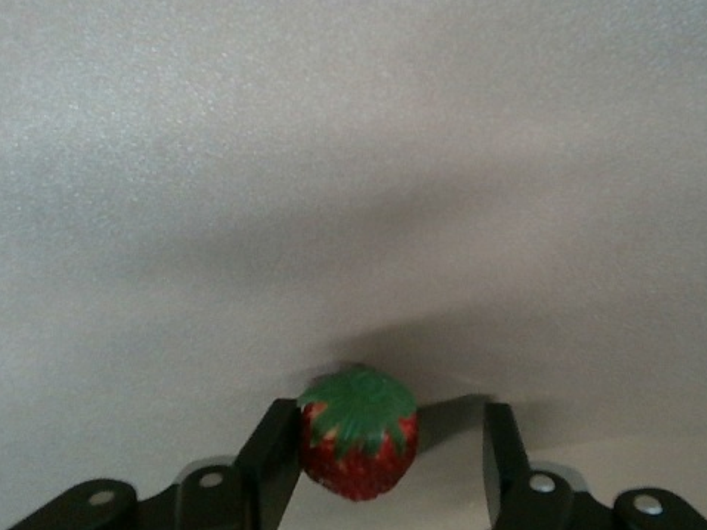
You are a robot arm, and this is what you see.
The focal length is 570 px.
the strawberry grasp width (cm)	2.9
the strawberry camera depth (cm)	13.9
